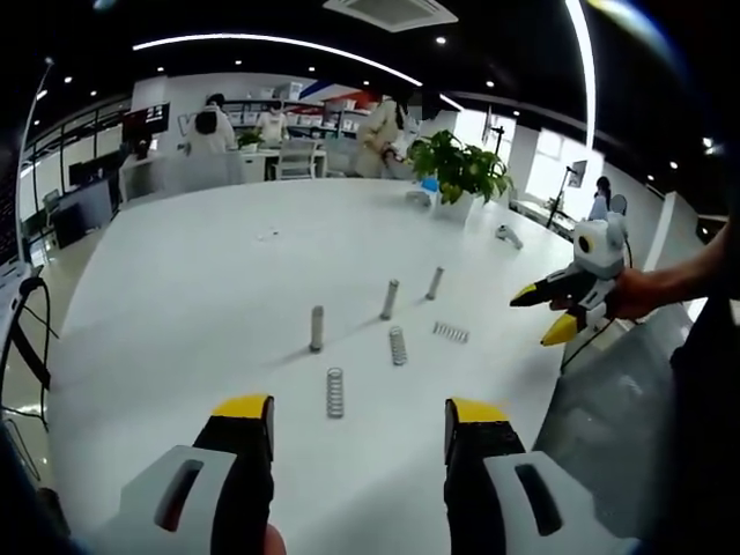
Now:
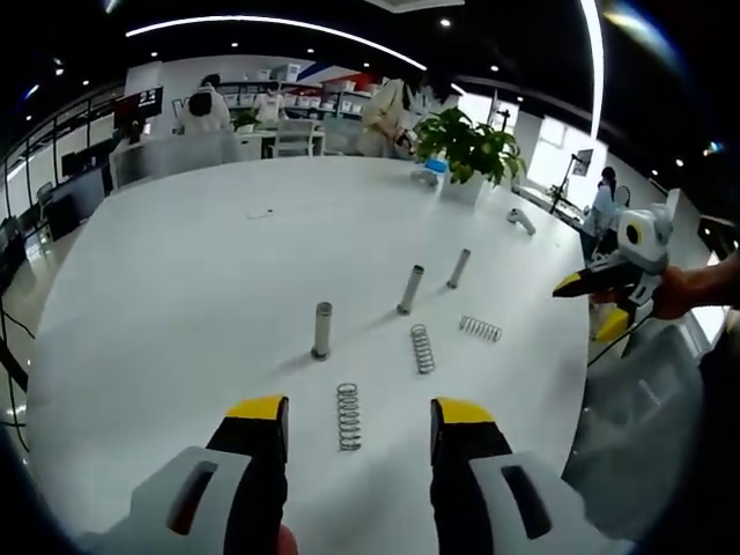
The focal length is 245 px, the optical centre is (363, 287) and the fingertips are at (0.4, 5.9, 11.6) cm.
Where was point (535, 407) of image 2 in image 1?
[498, 399]
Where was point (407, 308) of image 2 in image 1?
[388, 314]
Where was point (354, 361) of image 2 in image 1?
[342, 354]
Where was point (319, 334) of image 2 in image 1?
[314, 332]
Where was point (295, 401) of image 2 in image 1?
[282, 396]
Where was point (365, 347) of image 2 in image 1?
[351, 344]
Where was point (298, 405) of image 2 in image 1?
[294, 391]
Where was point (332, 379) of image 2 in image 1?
[323, 367]
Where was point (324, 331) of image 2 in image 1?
[318, 329]
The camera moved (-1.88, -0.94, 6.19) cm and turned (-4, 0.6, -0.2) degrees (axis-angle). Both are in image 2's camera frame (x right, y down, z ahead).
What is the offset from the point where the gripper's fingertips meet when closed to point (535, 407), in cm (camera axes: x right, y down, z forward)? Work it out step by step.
In image 1: (498, 399)
Lens distortion: too large to triangulate
Depth by eye ~ 18.4 cm
Right of the camera ~ 17.8 cm
Down from the camera ~ 12.4 cm
From the fingertips = (right, down, depth) - fingertips = (17.8, 12.4, 18.4) - (0.4, 5.9, 11.6) = (17.4, 6.5, 6.8) cm
Would the fingertips close on that exact spot? no
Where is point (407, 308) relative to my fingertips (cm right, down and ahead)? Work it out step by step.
In image 1: (388, 314)
Lens distortion: small
Corrected for the turn = (388, 314) rotated by (4, -0.6, 0.2) degrees = (385, 297)
Shift in x = 385 - 407 = -22 px
Pixels from centre = 385 - 363 = 22 px
Depth = (focal length * move right - pixels from centre * move ahead) / shift = (245 * (-1.88) - 22 * 6.19) / (-22) = (-460.6 - 136.18) / (-22) = -596.78 / (-22) = 27.1 cm
Right of the camera = (x - centre x) * depth / focal length = (407 - 363) * 27.1 / 245 = 4.9 cm
Down from the camera = (y - centre y) * depth / focal length = (308 - 287) * 27.1 / 245 = 2.3 cm
From the fingertips = (right, down, depth) - fingertips = (4.9, 2.3, 27.1) - (0.4, 5.9, 11.6) = (4.5, -3.6, 15.5) cm
Would the fingertips close on that exact spot? no
